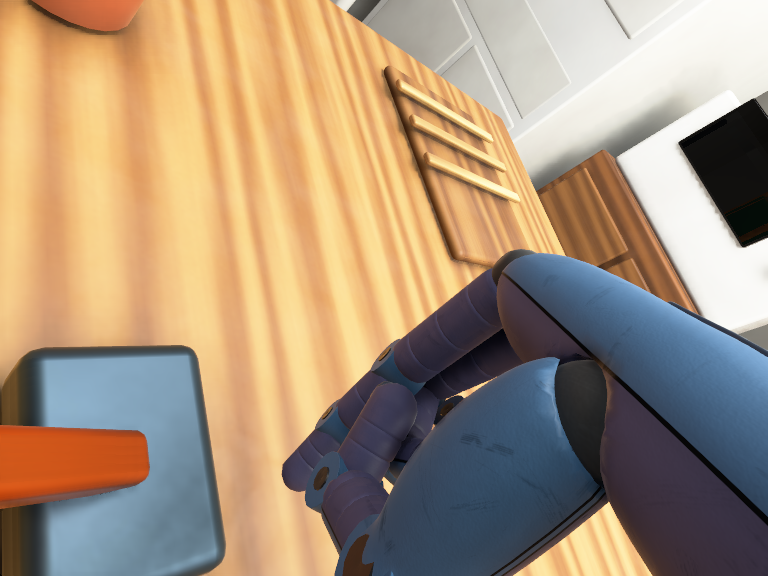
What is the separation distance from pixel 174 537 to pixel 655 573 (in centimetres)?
16.8

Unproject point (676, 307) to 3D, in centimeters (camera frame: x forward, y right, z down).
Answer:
(9.8, 6.1, 0.4)

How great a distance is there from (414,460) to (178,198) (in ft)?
0.845

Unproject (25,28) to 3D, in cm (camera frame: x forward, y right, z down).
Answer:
(27.3, -20.7, -15.0)

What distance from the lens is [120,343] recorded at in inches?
9.17

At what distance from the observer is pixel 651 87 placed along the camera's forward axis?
1434 mm

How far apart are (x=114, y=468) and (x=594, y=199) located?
5.139 ft

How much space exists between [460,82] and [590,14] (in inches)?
17.30

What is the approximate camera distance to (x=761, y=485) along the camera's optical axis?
0.056 m

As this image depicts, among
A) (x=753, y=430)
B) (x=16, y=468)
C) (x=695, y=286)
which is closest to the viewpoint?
(x=753, y=430)

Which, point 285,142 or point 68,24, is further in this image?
point 285,142

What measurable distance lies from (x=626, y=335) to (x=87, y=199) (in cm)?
27.0

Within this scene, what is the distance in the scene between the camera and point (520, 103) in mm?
1486

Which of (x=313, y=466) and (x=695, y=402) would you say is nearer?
(x=695, y=402)

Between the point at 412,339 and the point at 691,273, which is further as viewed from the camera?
the point at 691,273

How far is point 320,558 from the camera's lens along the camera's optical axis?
0.256m

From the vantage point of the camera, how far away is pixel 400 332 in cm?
39.4

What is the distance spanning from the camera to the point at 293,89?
0.443 m

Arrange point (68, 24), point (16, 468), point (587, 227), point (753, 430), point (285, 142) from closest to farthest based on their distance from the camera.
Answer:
1. point (753, 430)
2. point (16, 468)
3. point (68, 24)
4. point (285, 142)
5. point (587, 227)

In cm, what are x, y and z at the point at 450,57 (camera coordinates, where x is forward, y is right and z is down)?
(168.5, 23.6, -82.0)

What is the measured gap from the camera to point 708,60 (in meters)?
1.390

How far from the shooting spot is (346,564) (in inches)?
3.99

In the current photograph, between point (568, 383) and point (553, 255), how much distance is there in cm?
4.8
